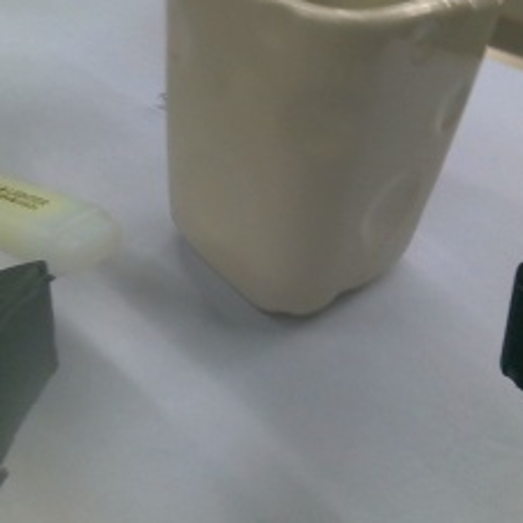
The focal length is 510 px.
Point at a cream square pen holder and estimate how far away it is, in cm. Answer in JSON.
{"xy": [326, 56], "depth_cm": 11.7}
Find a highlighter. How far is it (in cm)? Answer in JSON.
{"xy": [38, 224], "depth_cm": 12.7}
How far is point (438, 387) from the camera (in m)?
0.169
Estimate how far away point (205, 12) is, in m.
0.138
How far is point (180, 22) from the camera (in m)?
0.151
